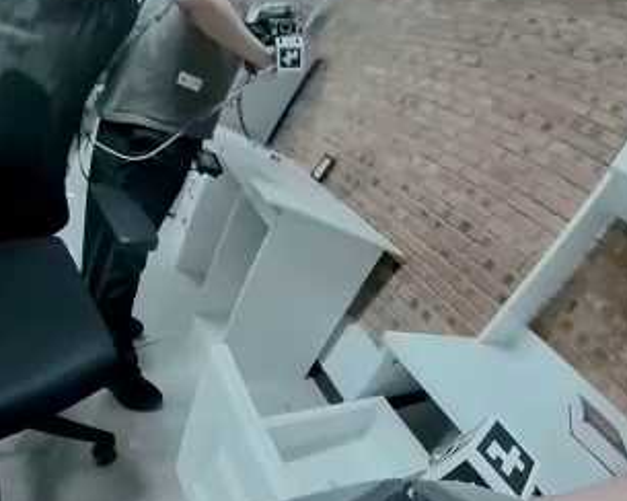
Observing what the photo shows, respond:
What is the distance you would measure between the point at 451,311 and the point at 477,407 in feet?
2.383

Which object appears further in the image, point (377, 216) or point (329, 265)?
point (377, 216)

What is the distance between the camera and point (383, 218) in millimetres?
1388

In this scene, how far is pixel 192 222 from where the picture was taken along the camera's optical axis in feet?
5.518

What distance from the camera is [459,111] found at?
121.7 cm

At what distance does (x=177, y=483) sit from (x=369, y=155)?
1549 mm

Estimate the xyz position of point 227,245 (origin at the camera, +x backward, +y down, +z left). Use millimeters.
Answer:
(-1245, -24, 330)

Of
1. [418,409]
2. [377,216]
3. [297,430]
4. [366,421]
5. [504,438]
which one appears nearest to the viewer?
[504,438]

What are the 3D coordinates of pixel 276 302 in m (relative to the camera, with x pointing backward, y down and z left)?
(-1.075, 0.174, 0.129)

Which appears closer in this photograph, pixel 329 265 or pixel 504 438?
pixel 504 438

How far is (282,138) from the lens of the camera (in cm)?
234.5

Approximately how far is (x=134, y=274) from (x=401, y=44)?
1.716 meters

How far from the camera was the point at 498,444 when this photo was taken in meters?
0.173

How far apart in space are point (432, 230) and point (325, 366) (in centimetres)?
76.9

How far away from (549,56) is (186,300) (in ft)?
6.286

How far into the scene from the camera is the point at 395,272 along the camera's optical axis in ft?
4.133

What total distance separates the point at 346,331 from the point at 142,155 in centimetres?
99.8

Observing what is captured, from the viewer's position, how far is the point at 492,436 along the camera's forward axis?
0.178 m

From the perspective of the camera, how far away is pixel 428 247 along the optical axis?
116.6 cm

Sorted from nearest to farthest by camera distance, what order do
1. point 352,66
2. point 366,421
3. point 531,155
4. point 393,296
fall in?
point 366,421 → point 531,155 → point 393,296 → point 352,66

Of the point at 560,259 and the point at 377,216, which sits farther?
the point at 377,216

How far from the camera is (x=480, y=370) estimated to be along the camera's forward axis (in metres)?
0.476

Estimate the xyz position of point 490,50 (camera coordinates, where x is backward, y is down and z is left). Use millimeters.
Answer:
(-1178, -940, -701)
